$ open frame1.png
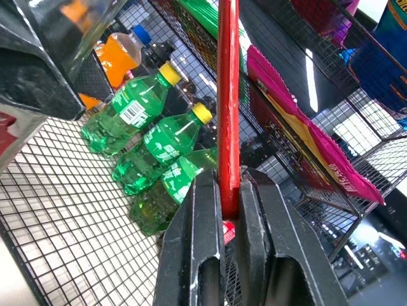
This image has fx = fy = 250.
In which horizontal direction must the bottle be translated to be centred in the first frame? right
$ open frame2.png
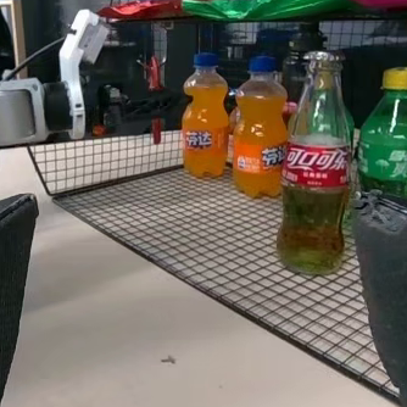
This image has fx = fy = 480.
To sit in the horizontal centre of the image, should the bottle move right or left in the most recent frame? left
